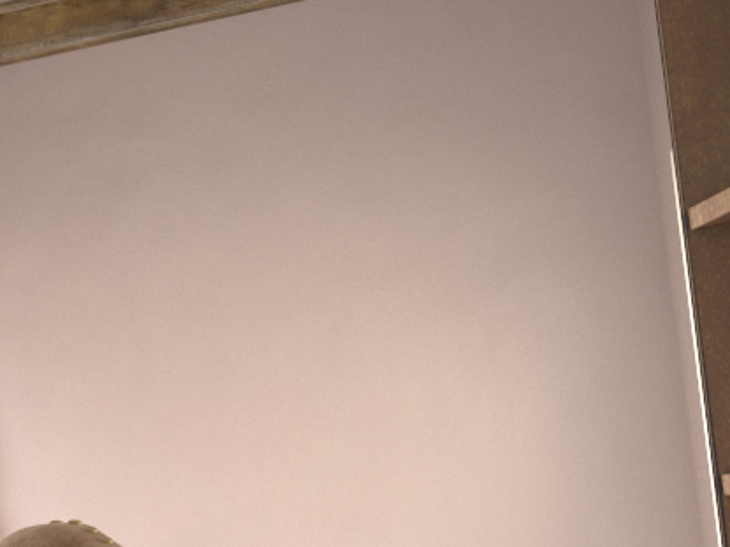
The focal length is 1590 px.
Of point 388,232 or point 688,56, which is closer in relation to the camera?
point 688,56

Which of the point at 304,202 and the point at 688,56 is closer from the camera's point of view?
the point at 688,56

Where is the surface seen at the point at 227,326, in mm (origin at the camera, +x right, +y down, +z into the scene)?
(-497, 192, 5828)

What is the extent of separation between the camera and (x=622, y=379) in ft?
18.6

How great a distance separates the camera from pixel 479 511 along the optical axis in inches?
223

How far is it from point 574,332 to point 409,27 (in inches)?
47.2

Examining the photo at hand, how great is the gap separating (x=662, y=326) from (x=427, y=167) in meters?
0.98

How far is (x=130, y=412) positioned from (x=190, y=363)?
0.29 meters

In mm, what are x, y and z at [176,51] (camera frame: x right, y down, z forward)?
(-679, -768, 5939)

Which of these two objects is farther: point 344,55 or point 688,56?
point 344,55

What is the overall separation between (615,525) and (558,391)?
0.51 m

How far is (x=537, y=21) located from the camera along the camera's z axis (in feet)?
19.1

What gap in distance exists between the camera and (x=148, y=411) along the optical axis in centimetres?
583

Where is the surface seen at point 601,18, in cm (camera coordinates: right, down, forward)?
(78, -82, 578)

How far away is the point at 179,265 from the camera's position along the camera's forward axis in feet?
19.3

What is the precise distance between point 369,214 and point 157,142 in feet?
2.67

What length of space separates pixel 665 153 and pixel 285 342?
145 centimetres

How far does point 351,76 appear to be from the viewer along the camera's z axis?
5.86m

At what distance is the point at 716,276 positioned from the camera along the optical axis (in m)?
1.77

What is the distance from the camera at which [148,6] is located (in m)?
5.30

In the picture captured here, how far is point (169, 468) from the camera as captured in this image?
580cm
